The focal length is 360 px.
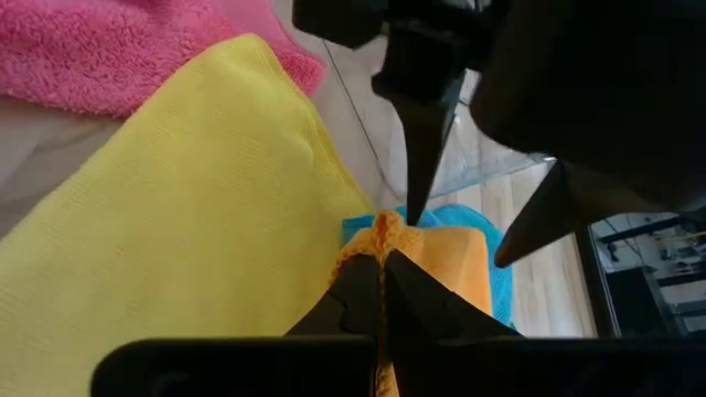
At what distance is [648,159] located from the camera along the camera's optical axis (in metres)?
0.065

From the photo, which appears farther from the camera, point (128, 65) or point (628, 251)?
point (628, 251)

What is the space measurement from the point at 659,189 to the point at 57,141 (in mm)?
203

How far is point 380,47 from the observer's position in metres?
0.357

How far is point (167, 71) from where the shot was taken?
18.1 centimetres

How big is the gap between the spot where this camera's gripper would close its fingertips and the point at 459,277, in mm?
75

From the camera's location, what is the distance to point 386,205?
0.275 metres

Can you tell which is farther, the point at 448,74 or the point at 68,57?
the point at 68,57

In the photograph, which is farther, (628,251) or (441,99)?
(628,251)

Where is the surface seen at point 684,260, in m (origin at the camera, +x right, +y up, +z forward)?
(2.825, -0.493, 3.000)

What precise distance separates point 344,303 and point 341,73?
0.262m

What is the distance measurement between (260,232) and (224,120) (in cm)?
5.9

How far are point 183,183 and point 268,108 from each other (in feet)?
0.179

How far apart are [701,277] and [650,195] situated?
11.287 ft

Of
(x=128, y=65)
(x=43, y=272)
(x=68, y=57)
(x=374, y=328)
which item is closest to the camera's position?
(x=374, y=328)

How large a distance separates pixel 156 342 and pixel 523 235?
0.506 feet

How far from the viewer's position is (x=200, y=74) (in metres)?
0.187

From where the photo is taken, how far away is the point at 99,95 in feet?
0.525

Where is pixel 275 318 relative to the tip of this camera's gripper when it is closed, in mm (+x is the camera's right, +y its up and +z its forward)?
(-44, -33, 51)

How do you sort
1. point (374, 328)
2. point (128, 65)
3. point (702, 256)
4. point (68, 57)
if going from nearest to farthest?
point (374, 328) < point (68, 57) < point (128, 65) < point (702, 256)

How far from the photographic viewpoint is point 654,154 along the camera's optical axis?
64 mm

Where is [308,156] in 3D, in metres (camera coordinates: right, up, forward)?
(-0.022, 0.025, 0.193)

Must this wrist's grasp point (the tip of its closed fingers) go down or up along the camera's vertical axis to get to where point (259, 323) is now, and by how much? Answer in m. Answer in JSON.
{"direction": "down", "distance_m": 0.035}

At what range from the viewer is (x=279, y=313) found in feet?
0.531

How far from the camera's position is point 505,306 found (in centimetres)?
25.2

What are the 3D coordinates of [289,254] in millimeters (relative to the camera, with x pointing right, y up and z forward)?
(-29, -25, 173)

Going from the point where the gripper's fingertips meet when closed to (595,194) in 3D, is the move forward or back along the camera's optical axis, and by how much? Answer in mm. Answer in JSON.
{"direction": "forward", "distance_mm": 20}
